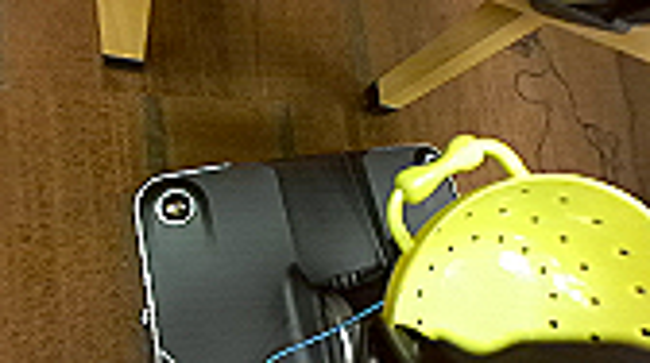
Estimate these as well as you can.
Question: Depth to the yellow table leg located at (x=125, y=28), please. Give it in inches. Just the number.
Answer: 27.6

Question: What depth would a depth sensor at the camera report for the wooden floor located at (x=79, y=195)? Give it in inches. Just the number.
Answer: 28.2

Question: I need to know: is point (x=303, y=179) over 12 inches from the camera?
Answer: yes

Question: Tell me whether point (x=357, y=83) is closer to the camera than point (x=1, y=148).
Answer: no

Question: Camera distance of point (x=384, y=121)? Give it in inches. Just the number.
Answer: 42.7

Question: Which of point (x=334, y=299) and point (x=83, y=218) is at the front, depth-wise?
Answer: point (x=334, y=299)

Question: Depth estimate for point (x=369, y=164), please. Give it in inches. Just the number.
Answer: 28.1

